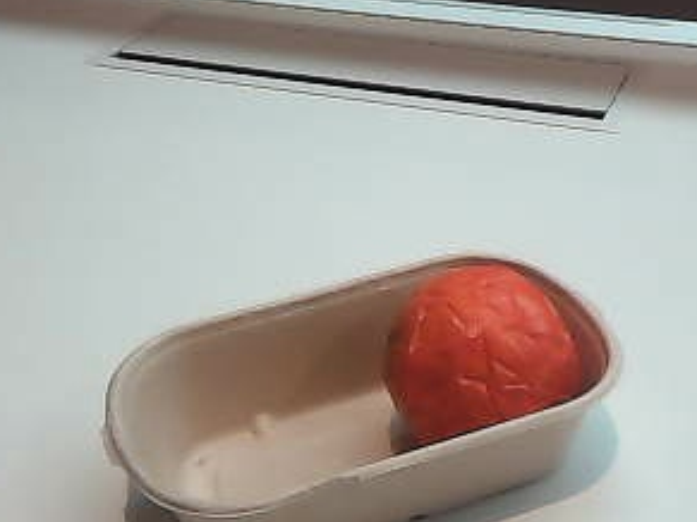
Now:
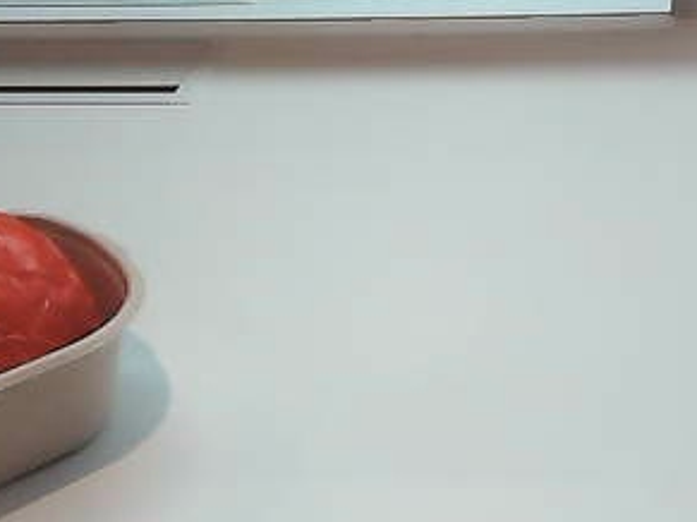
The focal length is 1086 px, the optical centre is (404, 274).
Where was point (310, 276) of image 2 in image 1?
out of view
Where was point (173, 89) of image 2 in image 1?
[601, 115]
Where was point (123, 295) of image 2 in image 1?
[605, 359]
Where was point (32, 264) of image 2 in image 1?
[542, 326]
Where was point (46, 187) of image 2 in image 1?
[495, 207]
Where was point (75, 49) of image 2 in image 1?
[509, 58]
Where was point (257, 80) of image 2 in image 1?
[682, 114]
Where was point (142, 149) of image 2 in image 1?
[577, 178]
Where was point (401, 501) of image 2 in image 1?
out of view
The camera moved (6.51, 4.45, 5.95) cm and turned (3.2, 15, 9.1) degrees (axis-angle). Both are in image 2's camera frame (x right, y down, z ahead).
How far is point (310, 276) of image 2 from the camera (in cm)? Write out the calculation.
Same point in image 1: out of view, so can't triangulate
Depth ≈ 45.6 cm
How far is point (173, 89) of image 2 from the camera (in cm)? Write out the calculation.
Same point in image 1: (601, 115)
Lens distortion: small
With the camera's turn undone = (601, 115) rotated by (-3.2, -15, -9.1) degrees = (293, 172)
Shift in x = 293 − 173 = 120 px
Pixels from centre = 293 − 404 = -111 px
Depth = (focal length × move right − pixels from centre × move ahead) ÷ shift = (1086 × 6.51 − (-111) × 5.95) ÷ 120 = (7069.86 − (-660.45)) ÷ 120 = 7730.31 ÷ 120 = 64.4 cm
